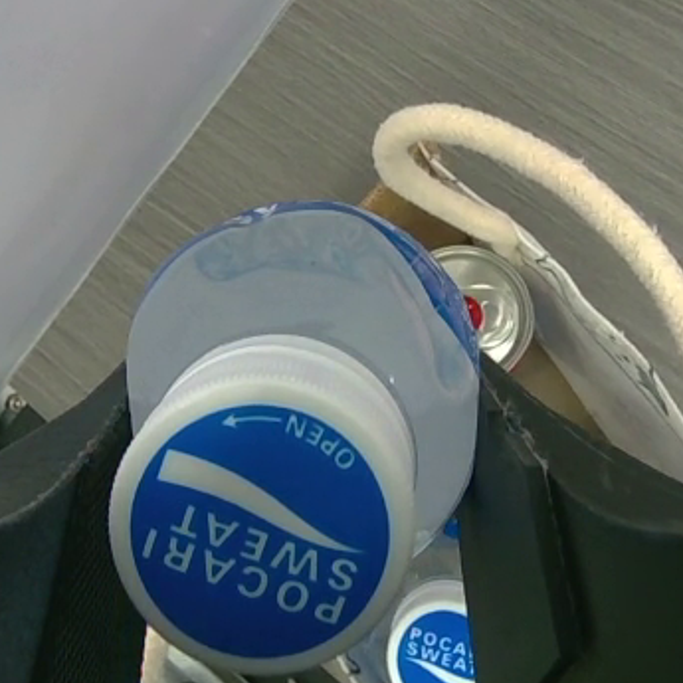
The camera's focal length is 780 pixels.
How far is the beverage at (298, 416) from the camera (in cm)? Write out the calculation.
Actual span ≈ 5.9 cm
Edges: (270, 671), (323, 203)
Span in pixels = √((323 - 270)² + (671 - 203)²) = 471 px
Distance = focal length · actual span / span in pixels = 780 · 5.9 / 471 = 9.8 cm
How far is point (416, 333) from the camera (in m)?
0.104
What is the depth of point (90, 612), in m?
0.090
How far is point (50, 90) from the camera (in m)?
0.375
